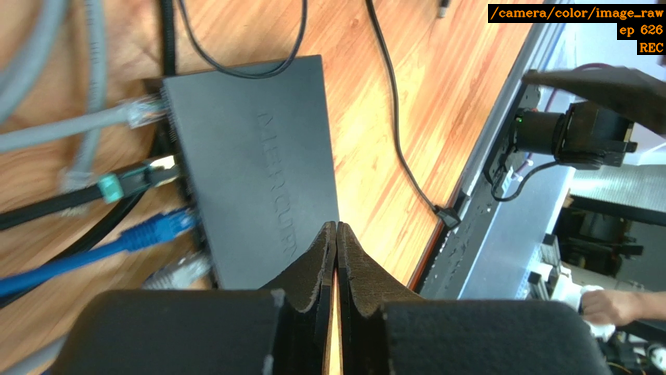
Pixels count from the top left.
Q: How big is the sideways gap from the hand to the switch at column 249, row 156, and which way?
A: left by 4.8 centimetres
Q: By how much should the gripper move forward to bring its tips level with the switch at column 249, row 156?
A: approx. 5.2 centimetres
